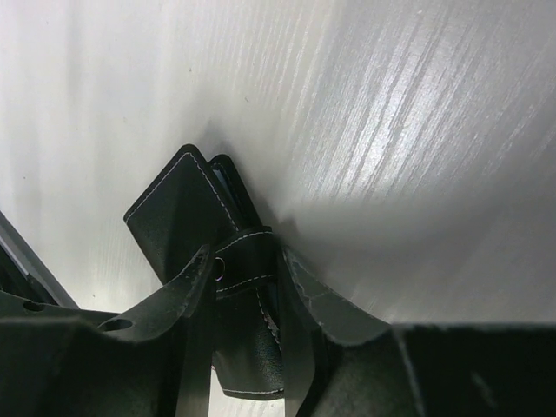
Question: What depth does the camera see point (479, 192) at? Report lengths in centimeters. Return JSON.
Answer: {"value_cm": 10.6}

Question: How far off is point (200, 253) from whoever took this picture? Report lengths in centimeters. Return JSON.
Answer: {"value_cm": 13.1}

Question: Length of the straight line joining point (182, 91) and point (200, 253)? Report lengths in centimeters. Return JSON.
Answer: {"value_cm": 7.6}

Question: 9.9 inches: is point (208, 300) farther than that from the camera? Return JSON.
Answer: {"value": false}

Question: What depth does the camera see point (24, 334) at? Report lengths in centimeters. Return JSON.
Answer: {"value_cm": 3.2}

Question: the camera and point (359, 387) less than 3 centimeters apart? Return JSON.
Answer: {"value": false}

